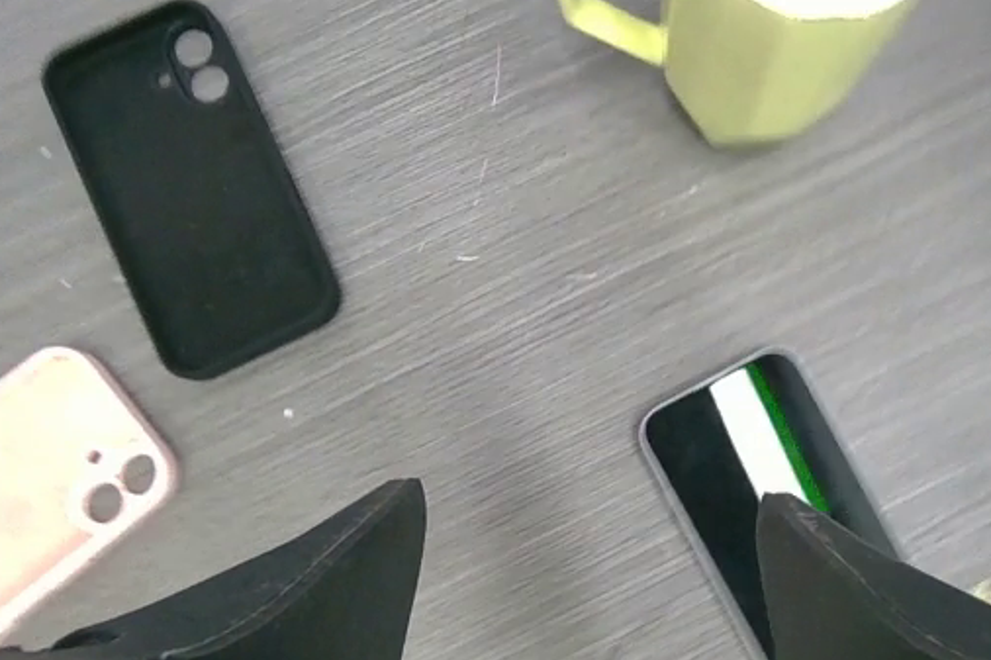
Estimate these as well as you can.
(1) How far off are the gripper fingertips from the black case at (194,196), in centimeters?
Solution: 25.5 cm
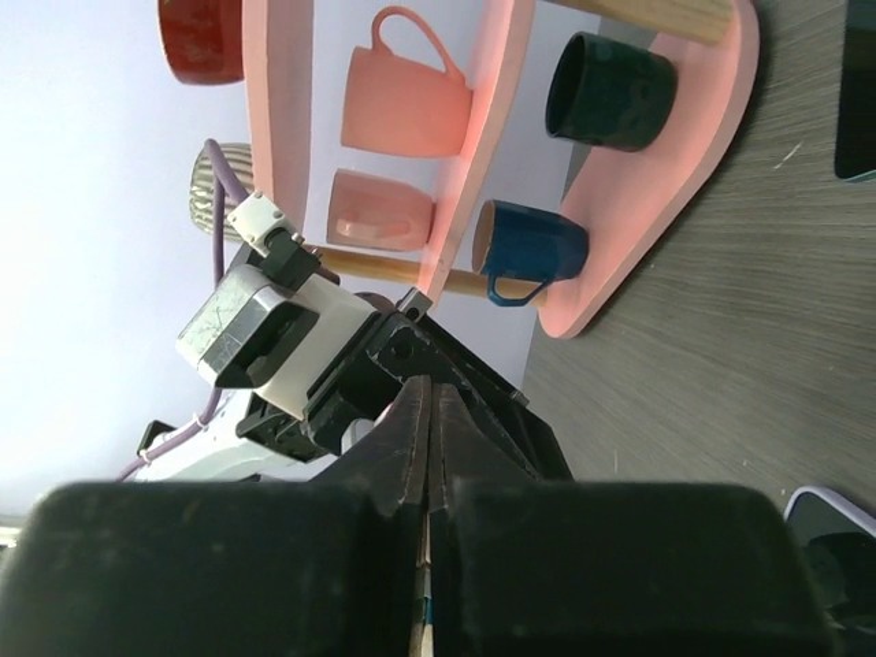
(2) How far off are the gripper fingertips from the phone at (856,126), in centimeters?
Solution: 30.5 cm
